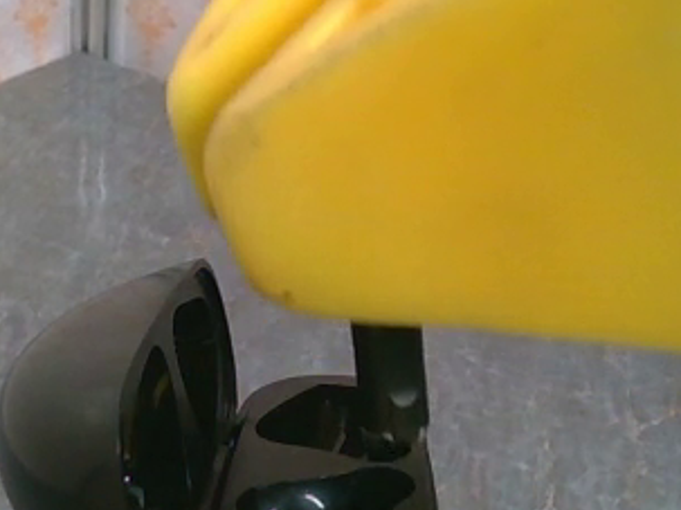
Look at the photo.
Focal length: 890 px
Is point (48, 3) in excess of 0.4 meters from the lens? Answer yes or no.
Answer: yes
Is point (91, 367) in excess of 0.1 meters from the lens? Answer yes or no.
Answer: no
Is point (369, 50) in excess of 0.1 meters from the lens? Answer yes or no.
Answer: no
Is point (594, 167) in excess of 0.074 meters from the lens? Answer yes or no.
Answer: no
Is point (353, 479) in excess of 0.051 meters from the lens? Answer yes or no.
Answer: yes
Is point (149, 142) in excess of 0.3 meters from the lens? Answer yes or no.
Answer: yes
